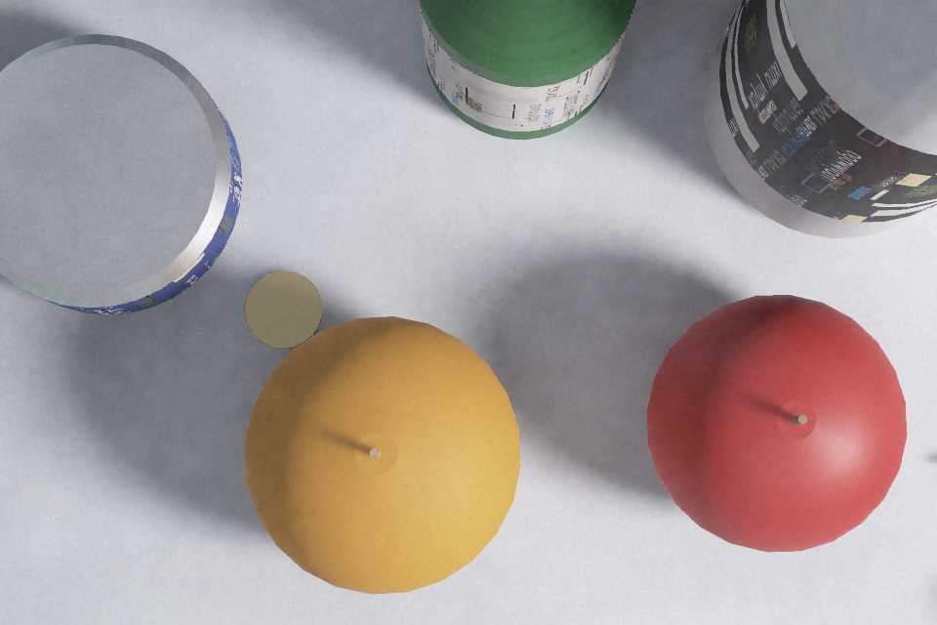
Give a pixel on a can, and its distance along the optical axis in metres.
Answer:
[111,175], 0.560 metres

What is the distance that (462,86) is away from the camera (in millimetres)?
541

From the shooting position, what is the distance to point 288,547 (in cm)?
53.2

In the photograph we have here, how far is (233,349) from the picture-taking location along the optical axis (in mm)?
591

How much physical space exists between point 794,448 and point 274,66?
0.212m

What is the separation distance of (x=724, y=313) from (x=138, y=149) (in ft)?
0.606

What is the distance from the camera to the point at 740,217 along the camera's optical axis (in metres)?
0.594

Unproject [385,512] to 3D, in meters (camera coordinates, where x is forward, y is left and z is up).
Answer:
(0.513, 0.023, -0.056)

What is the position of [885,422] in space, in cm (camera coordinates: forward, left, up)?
(52.6, -12.0, -3.2)

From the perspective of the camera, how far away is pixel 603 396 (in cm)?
58.9

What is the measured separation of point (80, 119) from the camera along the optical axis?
0.562 m

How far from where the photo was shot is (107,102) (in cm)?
56.2

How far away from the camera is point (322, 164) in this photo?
1.955 ft

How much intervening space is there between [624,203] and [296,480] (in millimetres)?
150

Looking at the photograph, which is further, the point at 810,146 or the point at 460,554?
the point at 460,554

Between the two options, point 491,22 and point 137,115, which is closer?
point 491,22

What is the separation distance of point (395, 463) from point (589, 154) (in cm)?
13.9

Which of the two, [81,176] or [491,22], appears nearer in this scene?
[491,22]
